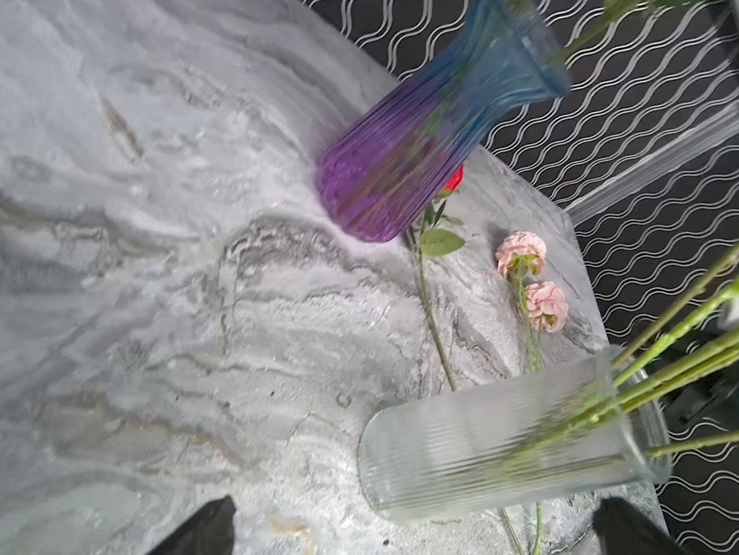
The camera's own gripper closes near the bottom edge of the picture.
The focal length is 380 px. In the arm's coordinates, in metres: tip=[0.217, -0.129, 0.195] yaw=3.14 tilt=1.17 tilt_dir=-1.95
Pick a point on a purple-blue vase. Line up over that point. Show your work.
Purple-blue vase: at (388, 166)
Spot straight below the gripper: (189, 548)
Gap right in the picture: about 0.057 m
Gap up in the picture: about 0.258 m
Picture right, in the arm's axes = (cos(yaw), sin(yaw)) = (cos(3.14), sin(3.14)) = (-1.000, 0.002)
Picture up, in the arm's axes = (-sin(yaw), cos(yaw)) = (-0.002, -1.000)
Move = gap right * picture right + gap up * picture up = 0.057 * (-1.000, 0.002) + 0.258 * (-0.002, -1.000) = (-0.058, -0.258) m
Goal = tip + move = (0.217, -0.129) + (-0.058, -0.258) = (0.159, -0.387) m
Length of the move = sqrt((-0.058)^2 + (-0.258)^2) = 0.264 m
Lined up to begin with (within 0.02 m)? 0.264 >= 0.02, so no
